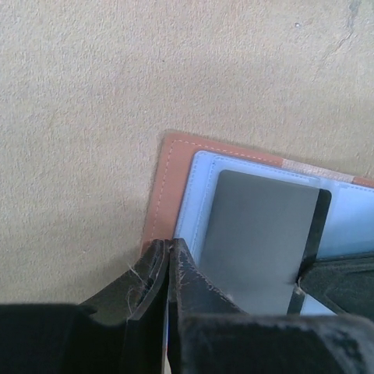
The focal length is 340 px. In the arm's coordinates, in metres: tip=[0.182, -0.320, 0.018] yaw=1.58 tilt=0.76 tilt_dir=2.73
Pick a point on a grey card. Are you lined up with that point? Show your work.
Grey card: pixel (257, 234)
Going straight down, the gripper lands at: (164, 241)
Offset right in the image ≈ 0.047 m
Offset up in the image ≈ 0.001 m
Image right, in the arm's axes = (cos(yaw), sin(yaw)) = (cos(1.58), sin(1.58)) = (-0.009, 1.000)
Image up, in the arm's axes = (-sin(yaw), cos(yaw)) = (-1.000, -0.009)
Move = offset right * image right + offset up * image up = 0.047 * (-0.009, 1.000) + 0.001 * (-1.000, -0.009) = (-0.001, 0.047) m
Goal = tip + move = (0.182, -0.320) + (-0.001, 0.047) = (0.181, -0.273) m
Distance to move = sqrt((-0.001)^2 + 0.047^2) = 0.047 m
Lined up (within 0.02 m)? 0.047 >= 0.02, so no
